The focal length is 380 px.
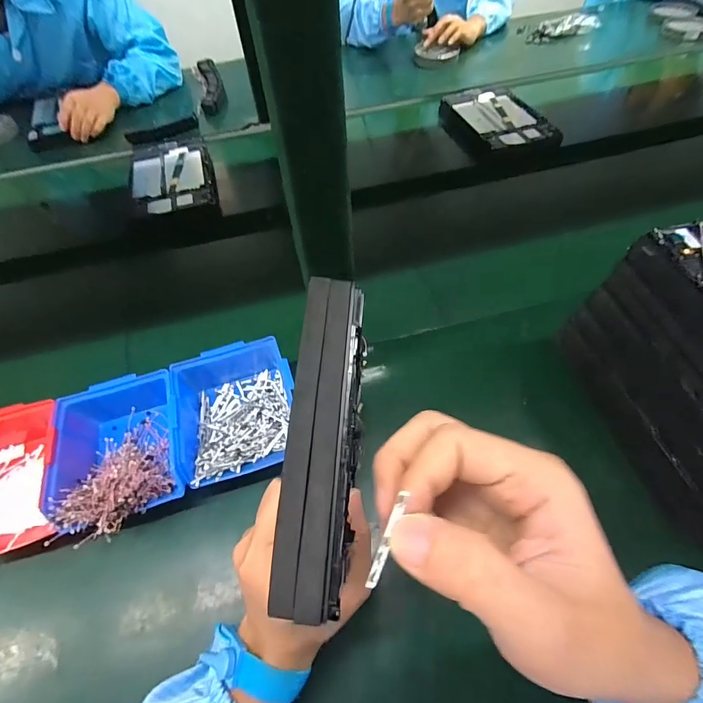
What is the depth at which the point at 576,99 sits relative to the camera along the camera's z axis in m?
1.509

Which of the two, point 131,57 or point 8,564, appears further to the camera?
point 131,57

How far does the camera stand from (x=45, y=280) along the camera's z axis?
0.675 m

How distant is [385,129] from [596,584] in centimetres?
129.2

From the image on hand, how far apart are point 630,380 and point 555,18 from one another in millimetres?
1190

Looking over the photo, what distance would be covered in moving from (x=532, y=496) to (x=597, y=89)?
1.884 meters

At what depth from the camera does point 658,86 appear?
4.309 feet

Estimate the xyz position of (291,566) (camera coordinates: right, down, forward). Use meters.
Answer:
(-0.024, 0.086, 0.148)

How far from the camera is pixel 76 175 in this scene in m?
1.013

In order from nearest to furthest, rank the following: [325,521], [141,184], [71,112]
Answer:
[325,521]
[141,184]
[71,112]

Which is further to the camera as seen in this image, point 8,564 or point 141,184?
point 141,184

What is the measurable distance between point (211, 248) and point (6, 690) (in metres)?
0.648

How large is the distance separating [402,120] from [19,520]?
124.6 centimetres

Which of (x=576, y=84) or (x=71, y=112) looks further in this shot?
(x=576, y=84)

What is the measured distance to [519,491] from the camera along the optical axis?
148 mm

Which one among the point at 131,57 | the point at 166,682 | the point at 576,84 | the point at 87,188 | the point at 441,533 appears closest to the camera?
the point at 441,533

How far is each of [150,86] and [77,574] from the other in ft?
3.449

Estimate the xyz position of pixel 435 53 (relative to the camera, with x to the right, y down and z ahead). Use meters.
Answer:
(0.216, -0.764, 0.983)

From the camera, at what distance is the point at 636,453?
40.1 centimetres

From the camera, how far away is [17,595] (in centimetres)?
35.3

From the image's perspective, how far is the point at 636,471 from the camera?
0.404 metres

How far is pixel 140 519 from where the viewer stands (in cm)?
38.7

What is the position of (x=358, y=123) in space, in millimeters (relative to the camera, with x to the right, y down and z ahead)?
(21, -709, 1189)
